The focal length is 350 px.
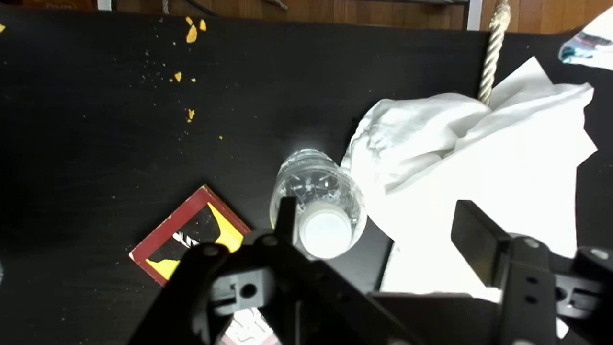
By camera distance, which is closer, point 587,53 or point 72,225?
point 587,53

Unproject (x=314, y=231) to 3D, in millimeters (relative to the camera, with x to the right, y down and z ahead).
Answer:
(3, 31, 187)

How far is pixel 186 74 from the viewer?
0.35 meters

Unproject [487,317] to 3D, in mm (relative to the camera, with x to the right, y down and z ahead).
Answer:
(44, 35, 86)

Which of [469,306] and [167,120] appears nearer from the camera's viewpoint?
[469,306]

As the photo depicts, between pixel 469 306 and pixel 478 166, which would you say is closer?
pixel 469 306

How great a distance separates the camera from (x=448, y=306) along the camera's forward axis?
0.299 feet

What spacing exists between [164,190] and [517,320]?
0.36m

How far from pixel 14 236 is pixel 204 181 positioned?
0.21m

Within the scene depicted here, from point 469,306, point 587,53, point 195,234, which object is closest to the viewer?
point 469,306

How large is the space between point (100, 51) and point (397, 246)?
364 mm

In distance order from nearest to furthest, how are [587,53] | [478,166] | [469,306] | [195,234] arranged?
1. [469,306]
2. [587,53]
3. [478,166]
4. [195,234]

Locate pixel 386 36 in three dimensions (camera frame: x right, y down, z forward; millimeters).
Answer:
(78, -140, 358)

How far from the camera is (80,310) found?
1.277 ft

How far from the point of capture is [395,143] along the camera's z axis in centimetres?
33.4

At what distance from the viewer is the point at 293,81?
36.1 centimetres

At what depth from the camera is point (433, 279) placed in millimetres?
359

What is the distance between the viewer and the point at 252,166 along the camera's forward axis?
0.37 meters

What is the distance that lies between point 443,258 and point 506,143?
125 millimetres

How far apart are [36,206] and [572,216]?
0.54 m

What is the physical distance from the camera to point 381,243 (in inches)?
15.40

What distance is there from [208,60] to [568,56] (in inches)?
11.77

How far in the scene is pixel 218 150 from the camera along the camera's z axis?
1.209 feet
